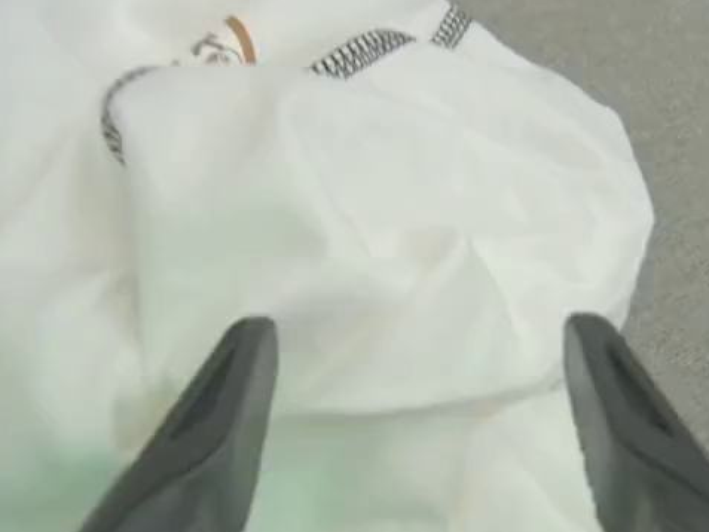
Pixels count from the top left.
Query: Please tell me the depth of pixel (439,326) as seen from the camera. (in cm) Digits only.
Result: 13.1
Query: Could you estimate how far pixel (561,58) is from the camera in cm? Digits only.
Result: 28.4
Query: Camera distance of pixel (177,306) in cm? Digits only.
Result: 12.3
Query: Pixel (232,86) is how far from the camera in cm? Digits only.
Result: 14.3
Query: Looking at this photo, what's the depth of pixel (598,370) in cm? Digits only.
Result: 9.6
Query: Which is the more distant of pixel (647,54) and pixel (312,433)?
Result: pixel (647,54)
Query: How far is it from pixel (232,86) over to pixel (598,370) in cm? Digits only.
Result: 8.8
